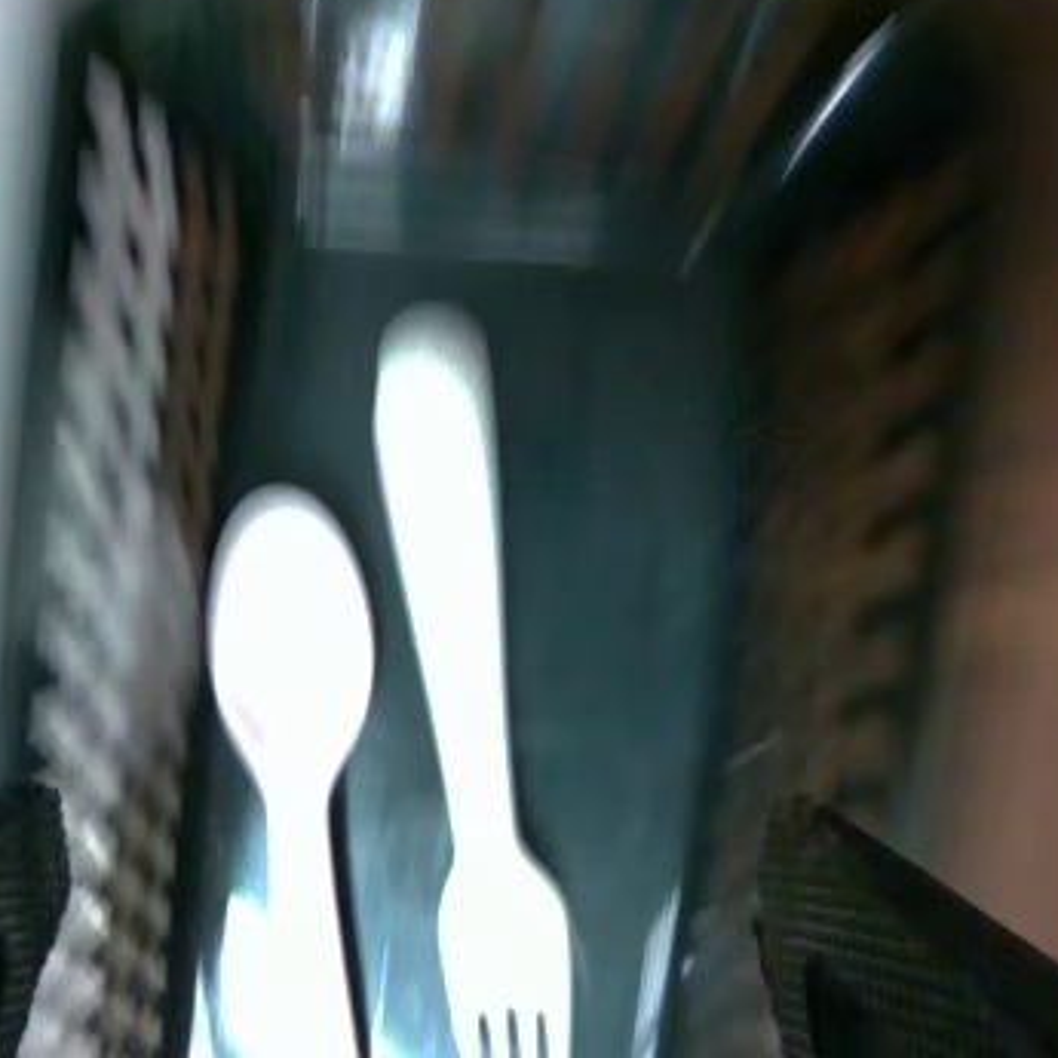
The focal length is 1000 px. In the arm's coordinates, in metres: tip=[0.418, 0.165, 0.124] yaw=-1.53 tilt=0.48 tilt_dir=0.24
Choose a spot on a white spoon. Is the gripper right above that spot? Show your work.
White spoon: at (286, 593)
Going straight down, the gripper lands at: (466, 683)
Gap right in the picture ≈ -0.041 m
Gap up in the picture ≈ 0.019 m
Picture right, in the arm's axes = (cos(yaw), sin(yaw)) = (cos(-1.53), sin(-1.53)) = (0.041, -0.999)
Picture up, in the arm's axes = (-sin(yaw), cos(yaw)) = (0.999, 0.041)
Move = gap right × picture right + gap up × picture up = -0.041 × (0.041, -0.999) + 0.019 × (0.999, 0.041) = (0.017, 0.042) m
Goal = tip + move = (0.418, 0.165) + (0.017, 0.042) = (0.435, 0.207) m
Length of the move = √(0.017² + 0.042²) = 0.045 m
Lined up (within 0.02 m)? 0.045 ≥ 0.02, so no
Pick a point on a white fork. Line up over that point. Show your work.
White fork: at (507, 930)
Going straight down, the gripper lands at: (466, 683)
Gap right in the picture ≈ 0.009 m
Gap up in the picture ≈ -0.055 m
Picture right, in the arm's axes = (cos(yaw), sin(yaw)) = (cos(-1.53), sin(-1.53)) = (0.041, -0.999)
Picture up, in the arm's axes = (-sin(yaw), cos(yaw)) = (0.999, 0.041)
Move = gap right × picture right + gap up × picture up = 0.009 × (0.041, -0.999) + (-0.055) × (0.999, 0.041) = (-0.055, -0.011) m
Goal = tip + move = (0.418, 0.165) + (-0.055, -0.011) = (0.363, 0.154) m
Length of the move = √((-0.055)² + (-0.011)²) = 0.056 m
Lined up before the move (within 0.02 m)? 0.056 ≥ 0.02, so no
